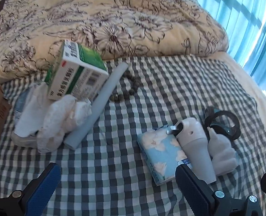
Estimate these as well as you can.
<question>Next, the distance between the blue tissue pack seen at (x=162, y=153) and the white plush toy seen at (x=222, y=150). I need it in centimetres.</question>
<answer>~9.1cm</answer>
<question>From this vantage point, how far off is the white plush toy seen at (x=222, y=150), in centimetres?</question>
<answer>~16.3cm</answer>
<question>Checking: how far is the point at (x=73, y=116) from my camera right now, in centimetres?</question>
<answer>~16.2cm</answer>
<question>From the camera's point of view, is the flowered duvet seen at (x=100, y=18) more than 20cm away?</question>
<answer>yes</answer>
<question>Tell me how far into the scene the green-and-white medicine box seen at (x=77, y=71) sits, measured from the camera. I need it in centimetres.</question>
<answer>~18.5cm</answer>
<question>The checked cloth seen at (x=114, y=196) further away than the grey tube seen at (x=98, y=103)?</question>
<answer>no</answer>
